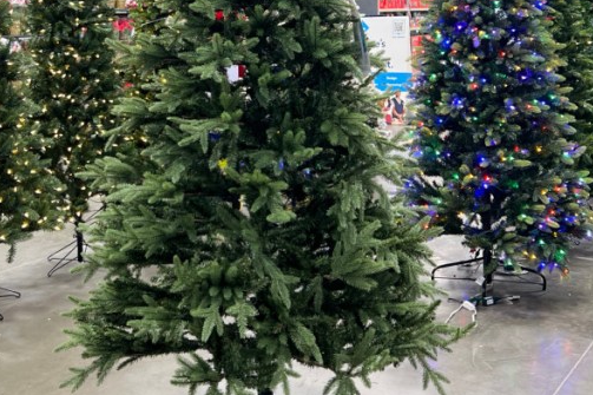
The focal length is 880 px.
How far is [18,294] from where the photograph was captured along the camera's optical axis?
5.15 meters

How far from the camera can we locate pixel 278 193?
2.73 m

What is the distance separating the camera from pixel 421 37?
5.13 m

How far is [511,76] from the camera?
4.71m

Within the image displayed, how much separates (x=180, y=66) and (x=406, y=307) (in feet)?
3.50

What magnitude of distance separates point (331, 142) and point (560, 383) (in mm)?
1779

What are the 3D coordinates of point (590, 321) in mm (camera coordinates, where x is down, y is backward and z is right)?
(617, -4693, 1476)

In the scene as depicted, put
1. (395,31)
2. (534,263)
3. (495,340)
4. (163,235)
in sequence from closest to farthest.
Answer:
(163,235), (495,340), (534,263), (395,31)

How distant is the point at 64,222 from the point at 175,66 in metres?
2.51

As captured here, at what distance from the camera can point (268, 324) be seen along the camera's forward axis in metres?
2.79

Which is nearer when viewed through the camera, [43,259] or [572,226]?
[572,226]

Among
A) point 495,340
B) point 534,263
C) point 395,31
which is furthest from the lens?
point 395,31

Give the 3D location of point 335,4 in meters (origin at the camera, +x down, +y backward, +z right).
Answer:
(-0.62, -2.83, 0.12)

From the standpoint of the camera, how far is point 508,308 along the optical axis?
16.1ft

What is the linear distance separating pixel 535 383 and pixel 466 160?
136 centimetres

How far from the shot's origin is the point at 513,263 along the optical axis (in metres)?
4.84

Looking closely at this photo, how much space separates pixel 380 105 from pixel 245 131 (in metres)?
0.49

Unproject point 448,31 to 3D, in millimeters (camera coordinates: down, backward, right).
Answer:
(-904, -4823, 821)

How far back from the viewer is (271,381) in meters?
2.80

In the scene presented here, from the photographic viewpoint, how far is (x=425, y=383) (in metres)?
3.05

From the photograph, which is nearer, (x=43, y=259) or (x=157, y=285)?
(x=157, y=285)

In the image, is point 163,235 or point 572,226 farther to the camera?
point 572,226

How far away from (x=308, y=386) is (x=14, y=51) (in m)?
2.51
